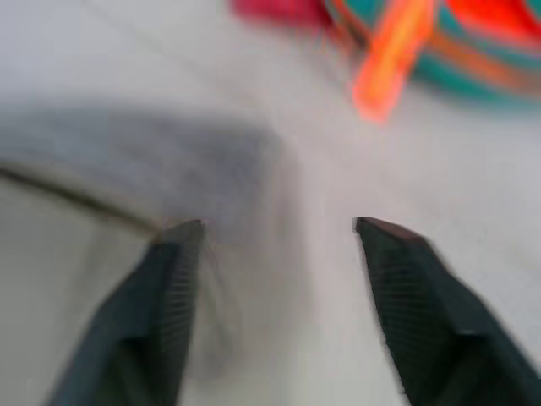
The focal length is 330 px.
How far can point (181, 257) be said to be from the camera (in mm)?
74

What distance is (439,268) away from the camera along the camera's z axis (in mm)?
67

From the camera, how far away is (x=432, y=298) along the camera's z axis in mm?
63

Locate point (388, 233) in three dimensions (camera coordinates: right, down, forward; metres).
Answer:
(0.030, 0.007, 0.081)

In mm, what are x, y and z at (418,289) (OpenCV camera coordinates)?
(31, 17, 66)

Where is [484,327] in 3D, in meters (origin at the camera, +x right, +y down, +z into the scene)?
(0.039, 0.022, 0.059)

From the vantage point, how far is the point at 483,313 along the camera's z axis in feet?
0.198

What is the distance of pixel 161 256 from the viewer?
7.2cm

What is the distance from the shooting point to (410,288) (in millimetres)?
69

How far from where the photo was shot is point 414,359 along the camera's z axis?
6.7cm

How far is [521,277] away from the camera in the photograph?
0.186 meters

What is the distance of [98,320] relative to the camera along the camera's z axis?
6.1 cm
